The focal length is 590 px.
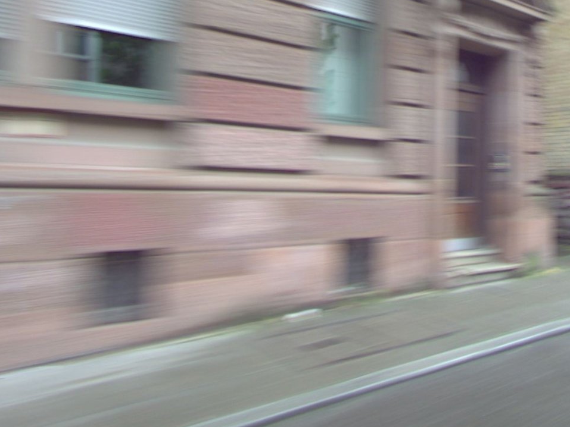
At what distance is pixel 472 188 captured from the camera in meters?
7.95

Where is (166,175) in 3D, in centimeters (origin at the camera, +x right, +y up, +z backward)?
(-98, 32, -519)

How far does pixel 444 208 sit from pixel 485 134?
1.78 metres

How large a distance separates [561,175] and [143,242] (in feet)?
29.2

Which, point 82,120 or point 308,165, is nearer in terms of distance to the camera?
point 82,120

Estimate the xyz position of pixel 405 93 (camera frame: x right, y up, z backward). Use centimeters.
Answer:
(139, 134, -665)

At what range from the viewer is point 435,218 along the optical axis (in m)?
6.87

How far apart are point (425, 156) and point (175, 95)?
9.76 feet

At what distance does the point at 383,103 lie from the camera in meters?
6.80

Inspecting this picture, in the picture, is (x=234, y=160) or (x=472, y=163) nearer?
(x=234, y=160)

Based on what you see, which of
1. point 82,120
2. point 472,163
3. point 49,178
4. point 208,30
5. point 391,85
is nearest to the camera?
point 49,178

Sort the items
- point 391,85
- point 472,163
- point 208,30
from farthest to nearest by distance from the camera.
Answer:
point 472,163 → point 391,85 → point 208,30

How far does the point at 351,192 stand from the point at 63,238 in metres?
2.80

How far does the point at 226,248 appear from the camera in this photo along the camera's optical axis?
18.0 feet

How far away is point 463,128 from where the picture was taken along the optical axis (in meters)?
8.71

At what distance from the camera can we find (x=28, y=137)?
189 inches

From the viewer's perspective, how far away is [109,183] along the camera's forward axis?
493cm

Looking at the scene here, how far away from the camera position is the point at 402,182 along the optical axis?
21.6 feet

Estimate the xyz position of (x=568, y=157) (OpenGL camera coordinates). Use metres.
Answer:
(5.57, 1.04, -10.94)

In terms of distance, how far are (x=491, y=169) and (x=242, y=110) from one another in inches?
163

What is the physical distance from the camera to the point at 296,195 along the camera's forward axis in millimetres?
5873

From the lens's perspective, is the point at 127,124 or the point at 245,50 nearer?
the point at 127,124

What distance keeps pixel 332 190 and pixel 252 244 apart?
42.0 inches
